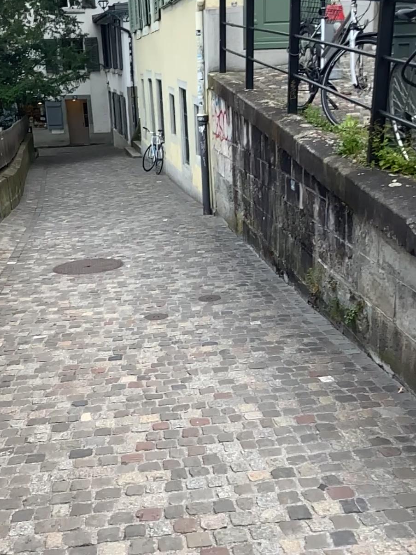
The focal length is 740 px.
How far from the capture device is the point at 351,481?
9.91ft

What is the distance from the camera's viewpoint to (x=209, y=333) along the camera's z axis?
493 cm

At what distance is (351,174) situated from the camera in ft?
14.1

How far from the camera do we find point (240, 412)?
377cm

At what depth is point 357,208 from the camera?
4224 millimetres

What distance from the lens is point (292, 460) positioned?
323 cm

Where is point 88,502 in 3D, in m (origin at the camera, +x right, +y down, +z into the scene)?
(-0.49, 0.92, 2.97)

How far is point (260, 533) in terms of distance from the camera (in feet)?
8.85

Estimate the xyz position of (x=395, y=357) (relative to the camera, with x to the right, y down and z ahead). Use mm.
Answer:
(1036, 440, 4059)

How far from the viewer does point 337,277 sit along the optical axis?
4.86 meters

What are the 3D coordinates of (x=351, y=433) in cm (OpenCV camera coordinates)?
(67, 73, 346)

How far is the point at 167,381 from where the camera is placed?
13.8 ft
